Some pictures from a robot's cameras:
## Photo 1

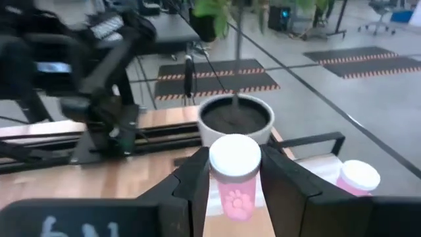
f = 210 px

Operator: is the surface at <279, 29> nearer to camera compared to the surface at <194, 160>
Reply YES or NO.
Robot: NO
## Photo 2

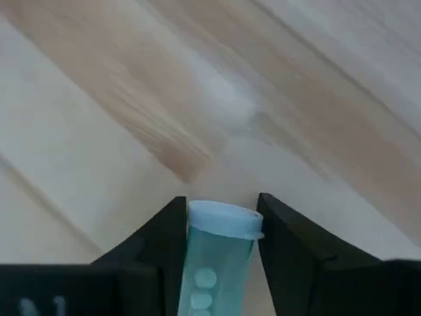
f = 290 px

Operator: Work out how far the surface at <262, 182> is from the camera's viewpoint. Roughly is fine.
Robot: 5 in
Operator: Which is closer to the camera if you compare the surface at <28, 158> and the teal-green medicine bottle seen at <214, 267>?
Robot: the teal-green medicine bottle seen at <214, 267>
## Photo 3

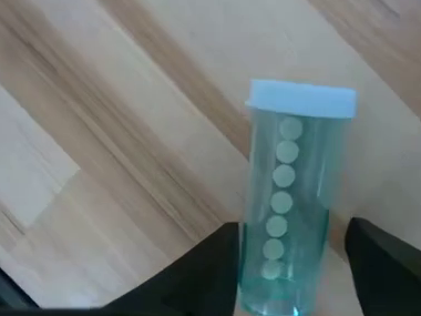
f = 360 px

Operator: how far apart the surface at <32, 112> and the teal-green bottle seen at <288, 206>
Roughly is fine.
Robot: 4 in
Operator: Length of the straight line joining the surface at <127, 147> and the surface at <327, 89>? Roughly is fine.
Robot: 3 in
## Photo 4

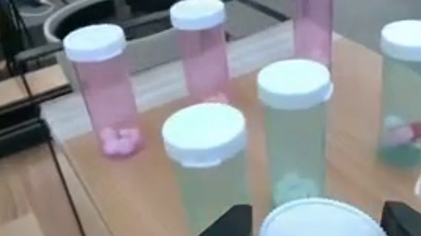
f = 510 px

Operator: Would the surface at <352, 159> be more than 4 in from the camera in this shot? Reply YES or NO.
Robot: YES
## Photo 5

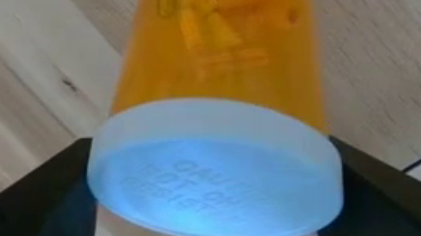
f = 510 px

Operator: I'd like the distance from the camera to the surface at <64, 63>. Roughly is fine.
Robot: 12 in
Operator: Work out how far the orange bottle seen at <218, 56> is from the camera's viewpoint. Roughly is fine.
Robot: 3 in
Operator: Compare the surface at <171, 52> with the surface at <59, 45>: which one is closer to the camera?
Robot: the surface at <171, 52>
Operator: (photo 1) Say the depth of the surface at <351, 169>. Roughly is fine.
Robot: 7 in
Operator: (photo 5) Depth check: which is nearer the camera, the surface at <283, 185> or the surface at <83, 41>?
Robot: the surface at <283, 185>
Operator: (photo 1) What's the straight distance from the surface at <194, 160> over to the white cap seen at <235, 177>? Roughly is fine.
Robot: 1 in
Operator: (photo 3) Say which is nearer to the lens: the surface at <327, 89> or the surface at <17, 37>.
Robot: the surface at <327, 89>
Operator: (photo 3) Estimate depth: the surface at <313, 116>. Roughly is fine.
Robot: 4 in
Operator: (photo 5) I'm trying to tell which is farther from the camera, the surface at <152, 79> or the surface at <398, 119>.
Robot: the surface at <398, 119>
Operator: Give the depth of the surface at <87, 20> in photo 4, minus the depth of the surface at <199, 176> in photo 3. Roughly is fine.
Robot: 15 in
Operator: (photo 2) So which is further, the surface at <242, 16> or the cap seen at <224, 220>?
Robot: the surface at <242, 16>
